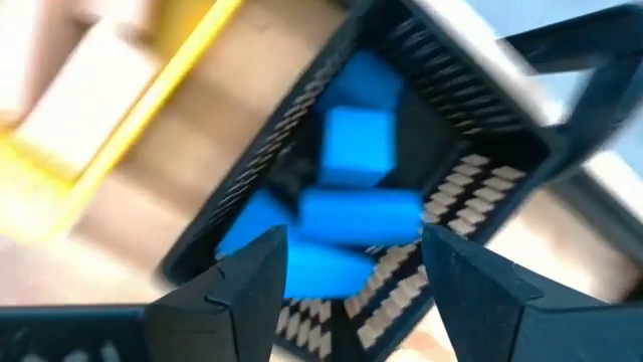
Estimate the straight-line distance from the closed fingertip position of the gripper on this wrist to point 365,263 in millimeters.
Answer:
59

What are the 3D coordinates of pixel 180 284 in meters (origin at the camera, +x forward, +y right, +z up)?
(0.136, -0.061, -0.043)

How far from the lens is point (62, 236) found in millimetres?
179

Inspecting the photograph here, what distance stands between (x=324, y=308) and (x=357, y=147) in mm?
99

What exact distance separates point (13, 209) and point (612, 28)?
0.286m

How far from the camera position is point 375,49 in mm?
166

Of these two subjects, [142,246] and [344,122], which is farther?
[142,246]

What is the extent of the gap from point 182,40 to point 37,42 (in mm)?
56

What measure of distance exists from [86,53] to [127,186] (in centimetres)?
7.1

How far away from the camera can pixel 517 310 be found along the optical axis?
6.1 cm

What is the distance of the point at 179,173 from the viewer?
18.2 cm

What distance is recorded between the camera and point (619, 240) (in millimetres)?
220

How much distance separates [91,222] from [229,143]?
0.291 ft

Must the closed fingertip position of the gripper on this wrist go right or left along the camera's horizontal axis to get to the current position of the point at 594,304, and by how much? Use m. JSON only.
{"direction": "right", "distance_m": 0.037}

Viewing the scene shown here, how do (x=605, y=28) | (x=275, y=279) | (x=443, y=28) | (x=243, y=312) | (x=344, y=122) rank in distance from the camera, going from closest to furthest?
(x=243, y=312)
(x=275, y=279)
(x=443, y=28)
(x=344, y=122)
(x=605, y=28)

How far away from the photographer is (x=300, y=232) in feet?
0.488

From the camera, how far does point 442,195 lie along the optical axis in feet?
0.609

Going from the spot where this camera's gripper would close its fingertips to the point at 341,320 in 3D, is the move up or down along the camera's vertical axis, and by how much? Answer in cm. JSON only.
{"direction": "down", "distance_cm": 6.1}

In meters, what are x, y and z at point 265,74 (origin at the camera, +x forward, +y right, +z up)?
(0.172, -0.032, 0.057)

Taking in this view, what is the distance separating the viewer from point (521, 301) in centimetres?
6.0

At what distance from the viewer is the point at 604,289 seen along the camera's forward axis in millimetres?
241

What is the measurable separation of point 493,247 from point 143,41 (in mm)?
234

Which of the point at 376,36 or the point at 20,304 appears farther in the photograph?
the point at 20,304

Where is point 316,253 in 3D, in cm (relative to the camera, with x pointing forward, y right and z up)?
(15.1, -0.4, -3.3)

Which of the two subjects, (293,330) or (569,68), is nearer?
(293,330)

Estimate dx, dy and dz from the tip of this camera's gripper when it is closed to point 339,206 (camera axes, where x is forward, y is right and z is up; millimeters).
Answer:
(34, -5, 8)

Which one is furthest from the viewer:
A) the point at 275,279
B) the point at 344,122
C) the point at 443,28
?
the point at 344,122
